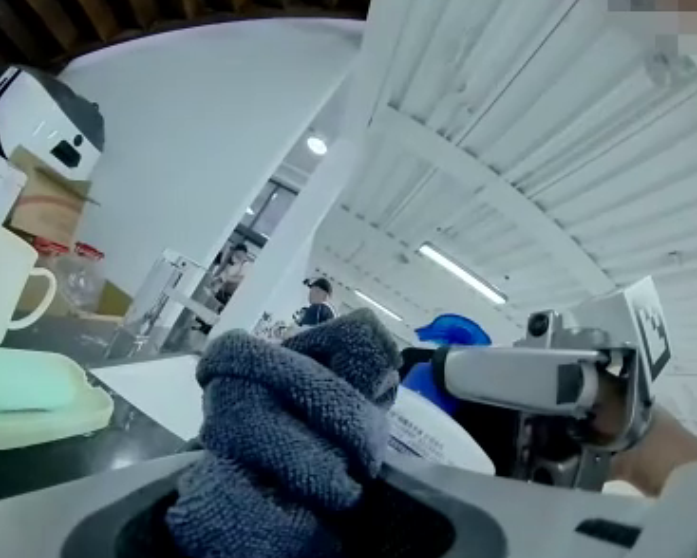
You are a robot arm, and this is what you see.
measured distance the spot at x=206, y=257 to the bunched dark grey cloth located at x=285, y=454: 48.6 inches
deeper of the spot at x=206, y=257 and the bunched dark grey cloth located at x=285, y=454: the spot at x=206, y=257
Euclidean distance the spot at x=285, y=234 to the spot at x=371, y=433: 82.6 inches
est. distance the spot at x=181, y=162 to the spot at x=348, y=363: 57.0 inches
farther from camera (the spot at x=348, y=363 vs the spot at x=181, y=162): the spot at x=181, y=162
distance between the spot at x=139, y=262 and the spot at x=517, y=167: 100.7 inches
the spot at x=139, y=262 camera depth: 41.0 inches
